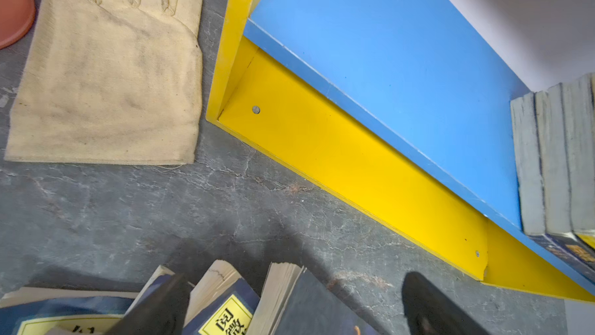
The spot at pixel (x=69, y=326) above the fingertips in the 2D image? No
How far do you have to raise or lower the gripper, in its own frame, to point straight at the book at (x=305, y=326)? Down by 4.3 inches
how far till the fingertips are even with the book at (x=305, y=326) 1.8 inches
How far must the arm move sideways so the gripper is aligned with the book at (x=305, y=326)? Right by 0.5 inches
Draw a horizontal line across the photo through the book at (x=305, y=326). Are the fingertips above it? Yes
